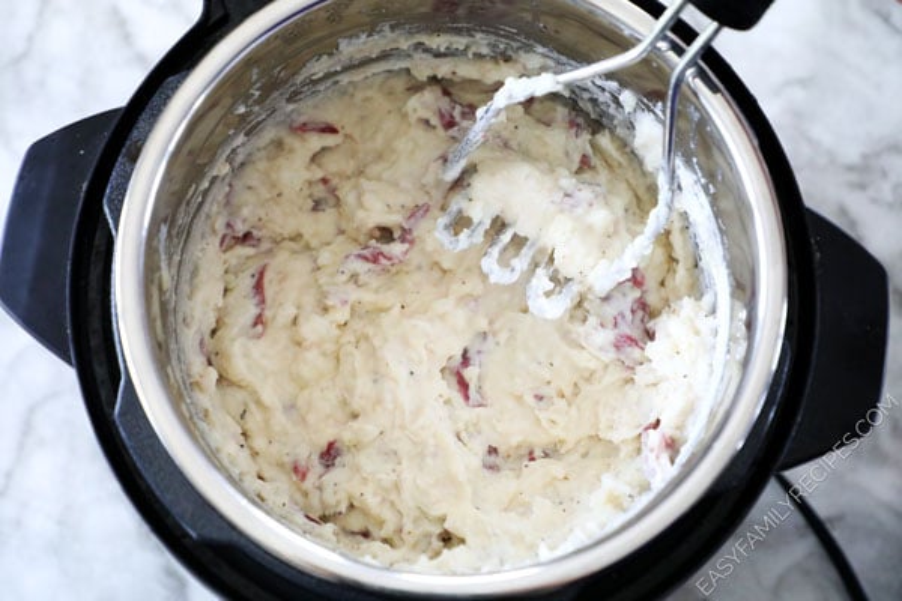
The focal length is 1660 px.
Operator: Ignore everything else; how wide is the red potato skin piece near [403, 239]?
Robot: 0.5 inches
Operator: Guess how far the red potato skin piece near [403, 239] is from the lens.
Robot: 25.5 inches
Operator: How far off is the black plastic handle near [841, 344] from whoever took this picture?
Robot: 23.9 inches
Operator: Work out how long the red potato skin piece near [403, 239] is.
Robot: 1.3 inches
